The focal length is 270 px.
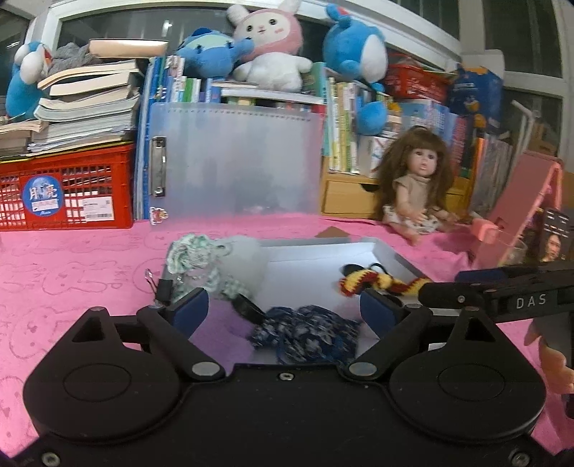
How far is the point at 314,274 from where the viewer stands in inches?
13.38

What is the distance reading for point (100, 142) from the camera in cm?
32.9

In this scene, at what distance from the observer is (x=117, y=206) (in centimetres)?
39.7

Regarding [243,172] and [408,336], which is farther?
[243,172]

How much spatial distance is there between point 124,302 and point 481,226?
540mm

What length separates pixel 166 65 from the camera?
1.166 feet

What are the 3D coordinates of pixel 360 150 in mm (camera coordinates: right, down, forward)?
(177, -182, 607)

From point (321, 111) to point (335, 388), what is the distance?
0.514 meters

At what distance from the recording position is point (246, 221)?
48.0 cm

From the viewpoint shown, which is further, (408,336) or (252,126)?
(252,126)

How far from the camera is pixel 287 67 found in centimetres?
49.8

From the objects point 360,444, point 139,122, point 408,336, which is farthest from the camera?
point 139,122

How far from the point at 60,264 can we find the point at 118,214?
15.1 centimetres

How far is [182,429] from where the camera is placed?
0.039 meters

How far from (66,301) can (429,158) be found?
26.10 inches

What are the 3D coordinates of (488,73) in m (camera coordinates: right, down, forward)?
(0.633, -0.481, 0.552)

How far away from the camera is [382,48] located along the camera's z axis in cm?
54.6

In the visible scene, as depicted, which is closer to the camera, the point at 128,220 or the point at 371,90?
the point at 128,220

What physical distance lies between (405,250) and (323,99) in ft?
1.099

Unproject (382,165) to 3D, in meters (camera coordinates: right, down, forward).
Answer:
(0.214, -0.136, 0.560)

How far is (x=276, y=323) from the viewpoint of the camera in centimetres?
21.2

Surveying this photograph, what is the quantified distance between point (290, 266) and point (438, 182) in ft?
1.320

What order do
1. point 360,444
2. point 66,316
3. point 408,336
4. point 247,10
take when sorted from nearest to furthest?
point 360,444
point 408,336
point 66,316
point 247,10
